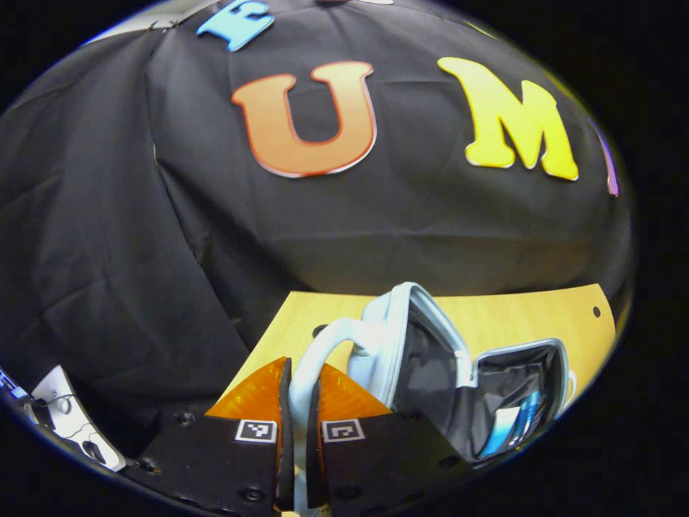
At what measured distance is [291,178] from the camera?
427 millimetres

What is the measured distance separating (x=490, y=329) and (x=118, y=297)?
0.904 metres

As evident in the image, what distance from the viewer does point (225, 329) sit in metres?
0.559

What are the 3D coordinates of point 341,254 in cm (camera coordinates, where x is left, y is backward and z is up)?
(0.7, -50.7, 1.0)

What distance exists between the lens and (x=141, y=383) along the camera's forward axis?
41.9cm

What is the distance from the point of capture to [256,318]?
2.093 feet

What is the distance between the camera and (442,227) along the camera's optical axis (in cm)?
43.3

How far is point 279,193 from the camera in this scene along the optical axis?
1.461ft

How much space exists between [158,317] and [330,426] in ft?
2.037

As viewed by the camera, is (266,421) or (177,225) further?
(177,225)

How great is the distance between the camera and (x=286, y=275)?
1.860 ft

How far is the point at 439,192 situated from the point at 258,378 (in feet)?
1.423

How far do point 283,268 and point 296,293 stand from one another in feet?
0.277

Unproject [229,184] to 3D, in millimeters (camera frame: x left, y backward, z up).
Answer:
(242, -423, 184)

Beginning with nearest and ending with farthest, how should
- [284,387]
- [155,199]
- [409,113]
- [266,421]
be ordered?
[266,421], [284,387], [409,113], [155,199]

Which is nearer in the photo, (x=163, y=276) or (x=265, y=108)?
(x=265, y=108)

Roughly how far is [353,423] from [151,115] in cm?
72.3

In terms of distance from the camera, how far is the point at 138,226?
1.189ft

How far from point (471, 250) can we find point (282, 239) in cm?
42.7

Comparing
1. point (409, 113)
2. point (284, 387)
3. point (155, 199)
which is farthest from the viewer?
point (155, 199)

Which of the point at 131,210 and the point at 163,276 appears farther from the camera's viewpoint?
the point at 163,276

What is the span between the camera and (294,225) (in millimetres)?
483

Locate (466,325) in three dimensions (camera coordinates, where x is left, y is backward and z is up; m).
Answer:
(-0.278, -0.434, -0.163)
